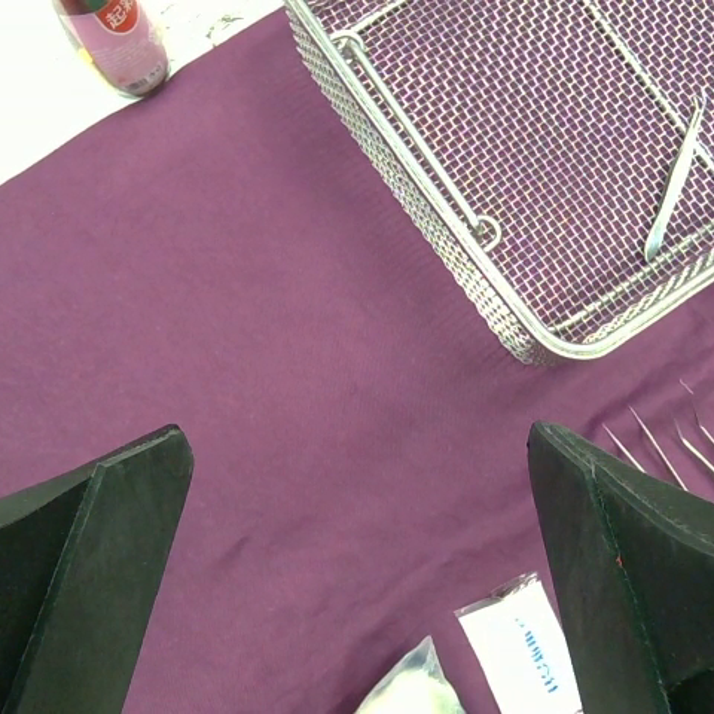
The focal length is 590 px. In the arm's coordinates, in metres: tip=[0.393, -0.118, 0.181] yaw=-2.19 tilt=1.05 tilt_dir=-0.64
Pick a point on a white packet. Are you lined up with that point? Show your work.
White packet: at (415, 687)
Spot straight below the gripper: (361, 453)
Error right in the image ~ 0.025 m
Error up in the image ~ -0.109 m
Image right, in the arm's axes = (cos(yaw), sin(yaw)) = (cos(-2.19), sin(-2.19)) = (-0.580, -0.814)
Image up, in the arm's axes = (-sin(yaw), cos(yaw)) = (0.814, -0.580)
Move = error right * image right + error up * image up = 0.025 * (-0.580, -0.814) + (-0.109) * (0.814, -0.580) = (-0.103, 0.043) m
Goal = tip + move = (0.393, -0.118) + (-0.103, 0.043) = (0.290, -0.075) m
Length of the move = sqrt((-0.103)**2 + 0.043**2) = 0.112 m
Lined up (within 0.02 m)? 0.112 >= 0.02, so no
